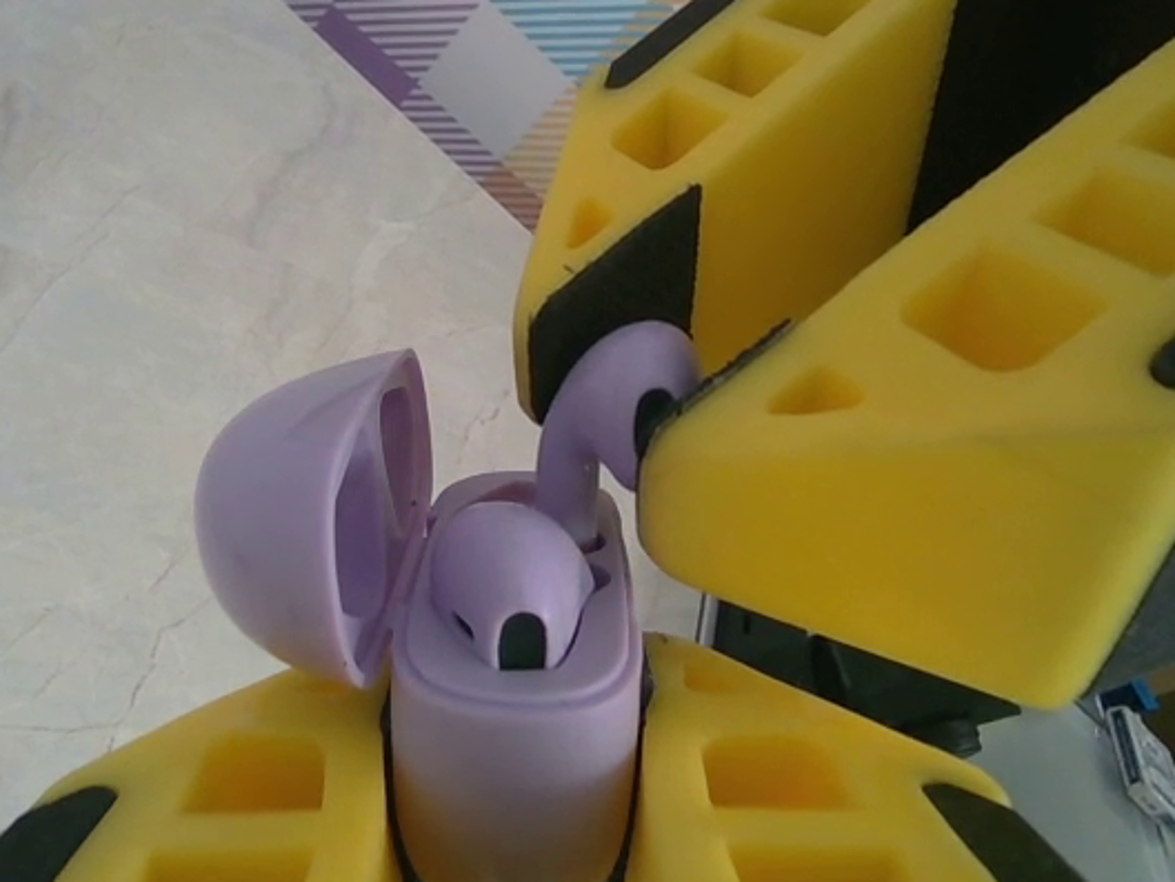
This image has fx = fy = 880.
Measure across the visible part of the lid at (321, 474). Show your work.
Real span: about 2.8 cm
Edge pixels: (264, 647), (360, 360)
Span in pixels = sqrt((360 - 264)^2 + (647 - 360)^2) = 303 px
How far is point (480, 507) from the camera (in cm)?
7.3
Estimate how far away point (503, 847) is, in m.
0.06
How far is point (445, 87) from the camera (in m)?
0.68
